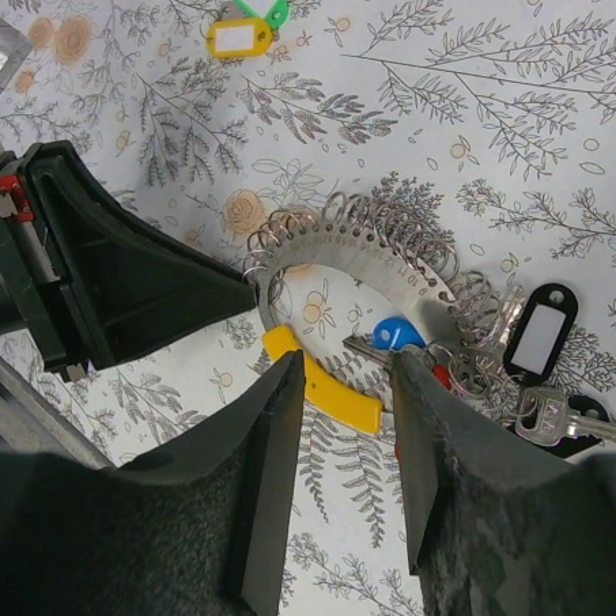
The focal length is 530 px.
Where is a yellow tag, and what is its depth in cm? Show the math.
Pixel: (233, 38)
Endpoints: (238, 20), (240, 56)
Apparent size = sqrt((240 - 238)**2 + (56 - 20)**2) = 36 px
Actual size ~ 2.3 cm
Distance = focal length * actual size / apparent size = 530 * 2.3 / 36 = 33.9 cm
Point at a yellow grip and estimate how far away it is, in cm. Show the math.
Pixel: (348, 405)
Endpoints: (263, 335), (380, 429)
Apparent size = sqrt((380 - 263)**2 + (429 - 335)**2) = 150 px
Actual size ~ 8.1 cm
Distance = focal length * actual size / apparent size = 530 * 8.1 / 150 = 28.6 cm
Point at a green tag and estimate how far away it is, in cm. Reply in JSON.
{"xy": [260, 0], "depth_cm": 32.5}
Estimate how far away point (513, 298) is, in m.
0.249
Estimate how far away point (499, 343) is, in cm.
24.9
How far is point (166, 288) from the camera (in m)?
0.271
